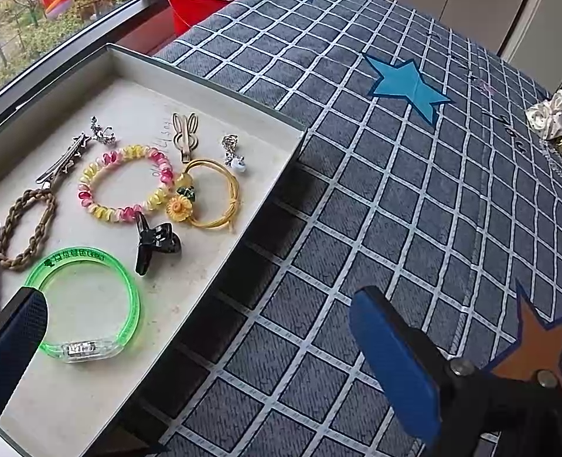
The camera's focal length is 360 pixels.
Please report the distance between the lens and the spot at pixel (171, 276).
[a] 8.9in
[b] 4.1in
a
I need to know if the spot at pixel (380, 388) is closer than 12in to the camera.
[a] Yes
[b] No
a
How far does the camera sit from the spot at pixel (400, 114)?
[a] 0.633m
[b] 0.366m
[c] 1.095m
b
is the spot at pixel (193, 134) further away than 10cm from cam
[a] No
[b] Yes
b
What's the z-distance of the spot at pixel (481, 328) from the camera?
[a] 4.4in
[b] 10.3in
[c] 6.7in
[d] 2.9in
b
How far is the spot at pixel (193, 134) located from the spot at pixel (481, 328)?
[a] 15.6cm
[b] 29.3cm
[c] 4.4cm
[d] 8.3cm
b
